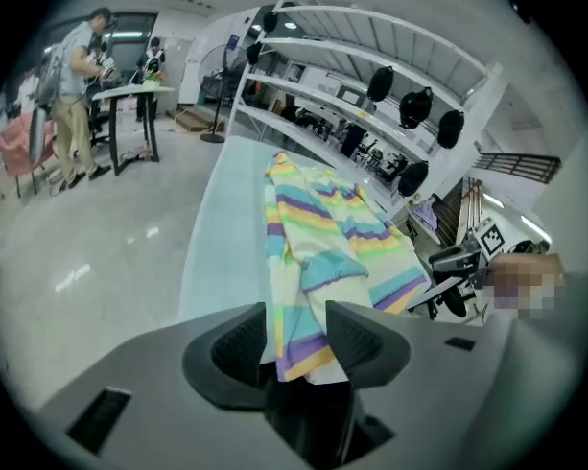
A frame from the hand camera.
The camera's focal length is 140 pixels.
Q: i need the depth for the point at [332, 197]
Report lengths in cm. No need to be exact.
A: Around 40cm.
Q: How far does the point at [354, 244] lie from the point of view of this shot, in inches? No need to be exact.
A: Around 11in.
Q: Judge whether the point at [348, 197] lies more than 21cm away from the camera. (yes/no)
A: Yes.
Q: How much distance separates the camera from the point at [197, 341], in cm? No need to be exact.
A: Around 4cm.
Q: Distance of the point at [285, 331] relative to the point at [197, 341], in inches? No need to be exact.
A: Around 5in.
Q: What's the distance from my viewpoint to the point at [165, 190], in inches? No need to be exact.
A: Around 37in.
